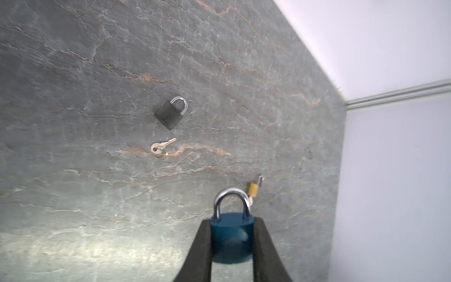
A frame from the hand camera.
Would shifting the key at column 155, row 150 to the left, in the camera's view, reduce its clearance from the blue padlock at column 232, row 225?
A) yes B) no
B) no

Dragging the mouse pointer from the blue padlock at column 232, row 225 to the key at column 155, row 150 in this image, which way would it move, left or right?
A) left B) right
A) left

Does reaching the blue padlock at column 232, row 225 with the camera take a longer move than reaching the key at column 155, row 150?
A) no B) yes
A) no

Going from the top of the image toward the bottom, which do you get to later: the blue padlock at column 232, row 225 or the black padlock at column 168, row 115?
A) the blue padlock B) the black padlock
A) the blue padlock

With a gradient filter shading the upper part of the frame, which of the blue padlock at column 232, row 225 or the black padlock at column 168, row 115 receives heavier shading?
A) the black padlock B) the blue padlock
A) the black padlock

